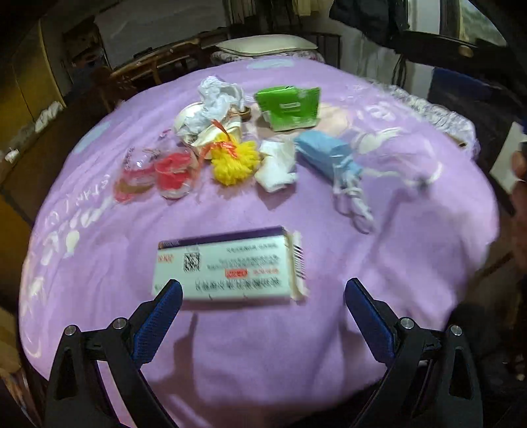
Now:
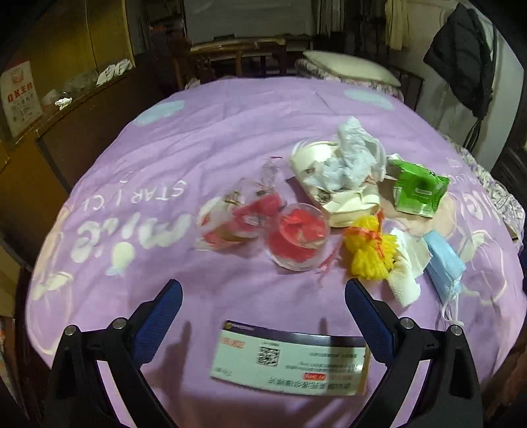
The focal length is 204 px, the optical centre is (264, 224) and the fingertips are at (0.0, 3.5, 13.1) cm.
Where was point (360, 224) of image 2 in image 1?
[214, 142]
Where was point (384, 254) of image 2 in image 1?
[238, 155]
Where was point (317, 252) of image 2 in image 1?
[191, 177]
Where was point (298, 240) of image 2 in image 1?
[169, 170]
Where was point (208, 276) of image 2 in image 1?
[122, 223]
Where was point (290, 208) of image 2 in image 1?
[167, 155]
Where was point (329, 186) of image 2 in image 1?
[192, 129]
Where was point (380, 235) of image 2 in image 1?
[233, 143]
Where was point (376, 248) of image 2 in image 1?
[229, 152]
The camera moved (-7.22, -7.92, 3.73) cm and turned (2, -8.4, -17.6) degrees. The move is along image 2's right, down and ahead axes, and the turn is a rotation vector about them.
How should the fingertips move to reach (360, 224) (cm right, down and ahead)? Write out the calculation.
Match in image 1: (214, 142)
Lens distortion: too large to triangulate
Depth ≈ 14.8 cm
Right of the camera ≈ 7.5 cm
Down from the camera ≈ 0.0 cm
From the fingertips = (right, down, depth) − fingertips = (7.5, 0.0, 14.8) − (0.0, 3.5, 13.1) = (7.5, -3.5, 1.7) cm
Between the fingers? no
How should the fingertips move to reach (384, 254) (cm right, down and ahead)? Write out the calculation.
Match in image 1: (238, 155)
Lens distortion: too large to triangulate
Depth ≈ 13.6 cm
Right of the camera ≈ 9.2 cm
Down from the camera ≈ 2.3 cm
From the fingertips = (right, down, depth) − fingertips = (9.2, 2.3, 13.6) − (0.0, 3.5, 13.1) = (9.2, -1.2, 0.5) cm
Between the fingers? no
